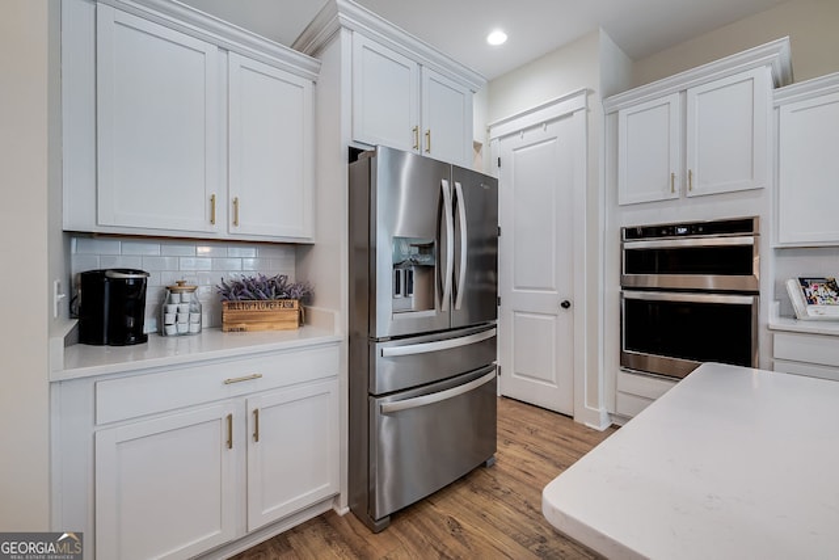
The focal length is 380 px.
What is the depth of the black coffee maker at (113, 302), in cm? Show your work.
Edges: (113, 268), (113, 346)
True size: about 32.7 cm
Apparent size = 346 - 268 = 78 px
Distance from the camera = focal length * true size / apparent size = 380 * 32.7 / 78 = 159.3 cm
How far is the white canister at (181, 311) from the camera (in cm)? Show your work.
Edges: (181, 280), (181, 336)
True size: about 27.5 cm
Apparent size = 336 - 280 = 56 px
Distance from the camera = focal length * true size / apparent size = 380 * 27.5 / 56 = 186.6 cm
